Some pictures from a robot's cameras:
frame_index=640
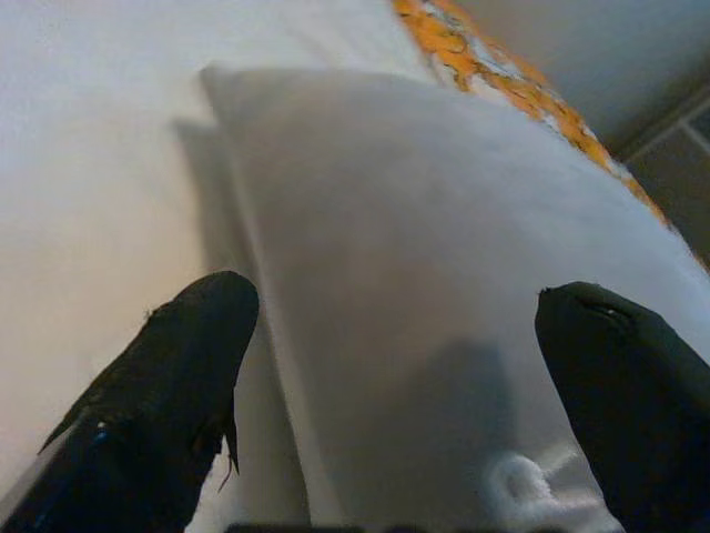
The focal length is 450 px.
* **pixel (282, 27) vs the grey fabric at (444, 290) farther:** pixel (282, 27)
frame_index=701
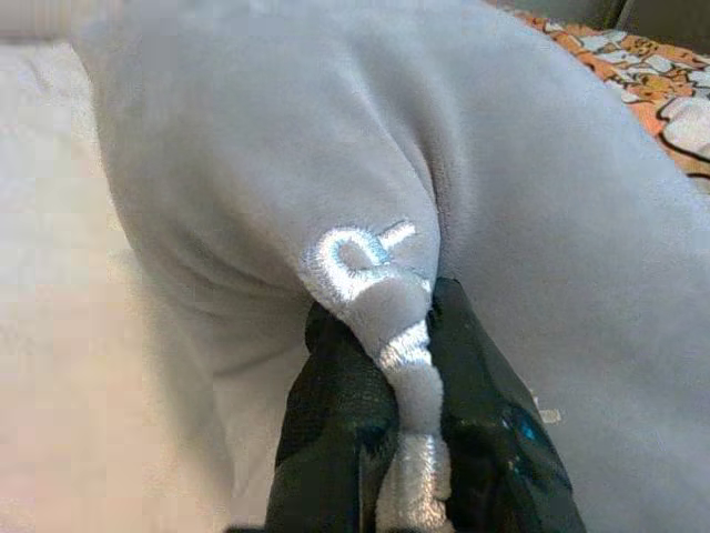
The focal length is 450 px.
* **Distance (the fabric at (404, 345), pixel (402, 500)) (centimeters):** 2
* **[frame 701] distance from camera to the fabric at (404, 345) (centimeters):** 6
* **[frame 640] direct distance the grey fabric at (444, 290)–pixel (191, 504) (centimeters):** 8
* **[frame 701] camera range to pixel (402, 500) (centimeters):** 6
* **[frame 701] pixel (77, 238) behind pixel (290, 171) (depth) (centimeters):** 31
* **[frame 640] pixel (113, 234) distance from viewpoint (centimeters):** 21
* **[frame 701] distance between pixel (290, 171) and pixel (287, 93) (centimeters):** 2
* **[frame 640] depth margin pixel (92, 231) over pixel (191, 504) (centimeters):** 14
